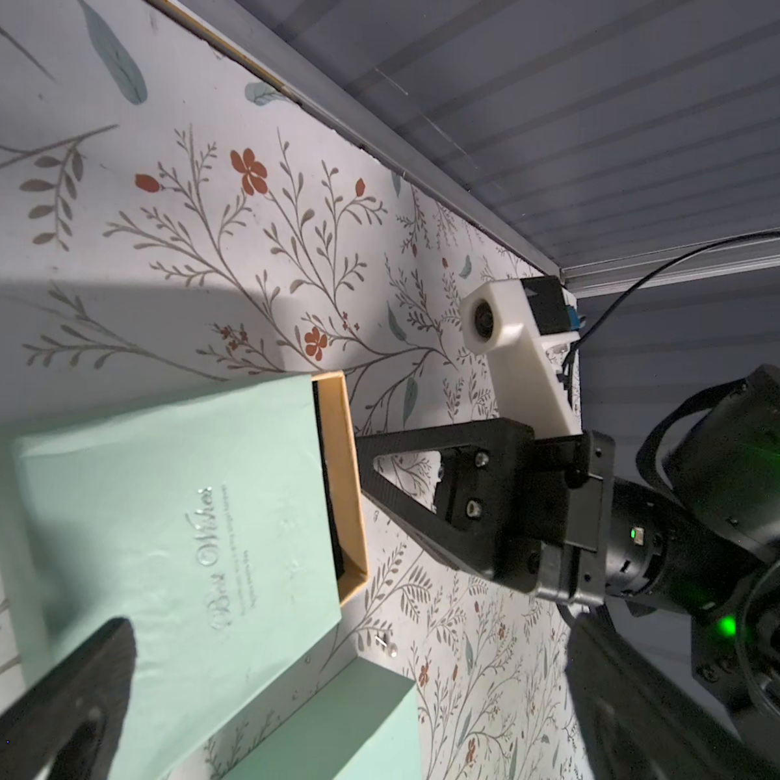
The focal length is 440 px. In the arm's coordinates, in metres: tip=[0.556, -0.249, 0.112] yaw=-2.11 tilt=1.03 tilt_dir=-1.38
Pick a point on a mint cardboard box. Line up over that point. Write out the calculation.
Mint cardboard box: pixel (160, 505)
Going straight down, the gripper lands at: (210, 592)
Error right in the picture ≈ -0.017 m
Error up in the picture ≈ 0.025 m
Picture right, in the arm's axes = (cos(yaw), sin(yaw)) = (cos(-2.11), sin(-2.11)) = (-0.513, -0.858)
Picture up, in the arm's axes = (-sin(yaw), cos(yaw)) = (0.858, -0.513)
Move = error right × picture right + error up × picture up = -0.017 × (-0.513, -0.858) + 0.025 × (0.858, -0.513) = (0.030, 0.002) m
Goal = tip + move = (0.556, -0.249) + (0.030, 0.002) = (0.586, -0.247) m
Length of the move = √(0.030² + 0.002²) = 0.030 m
Lined up already (within 0.02 m)? 0.030 ≥ 0.02, so no
